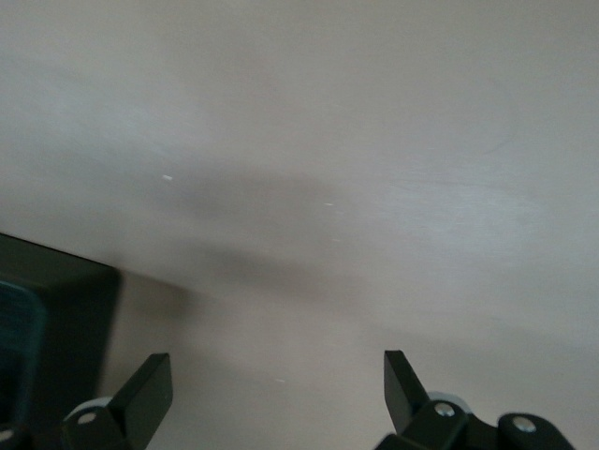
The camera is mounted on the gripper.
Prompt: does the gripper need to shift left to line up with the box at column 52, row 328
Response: yep

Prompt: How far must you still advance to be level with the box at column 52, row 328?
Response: Around 68 mm to go.

